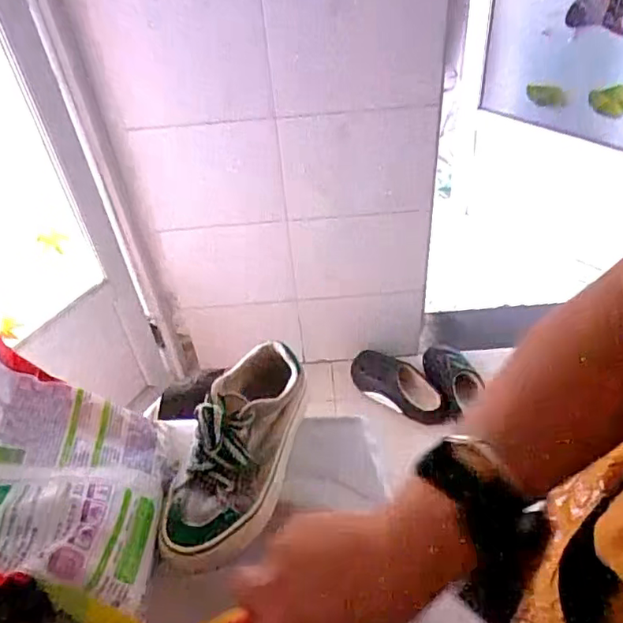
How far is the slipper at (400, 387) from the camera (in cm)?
156.2
